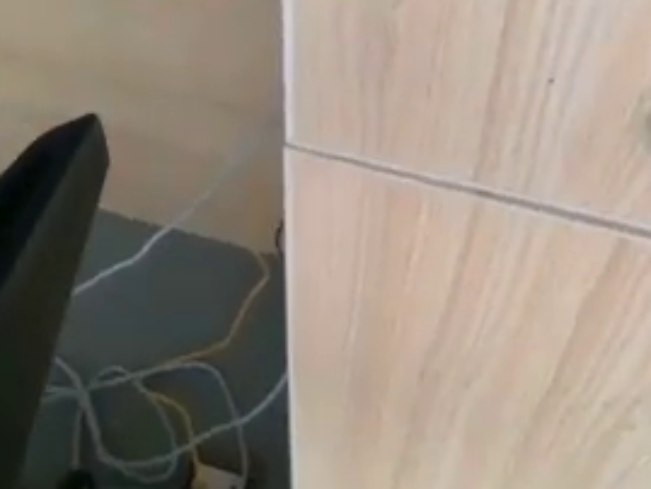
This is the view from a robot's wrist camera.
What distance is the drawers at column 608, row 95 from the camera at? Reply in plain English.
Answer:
The drawers at column 608, row 95 has a depth from the camera of 347 mm.
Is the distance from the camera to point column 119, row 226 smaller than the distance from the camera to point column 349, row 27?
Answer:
no
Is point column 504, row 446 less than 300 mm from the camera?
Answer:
no
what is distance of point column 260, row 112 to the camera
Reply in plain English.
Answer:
Along the camera's viewing axis, point column 260, row 112 is 1115 mm out.
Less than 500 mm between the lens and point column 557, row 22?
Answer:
yes
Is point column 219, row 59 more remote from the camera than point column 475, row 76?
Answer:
yes
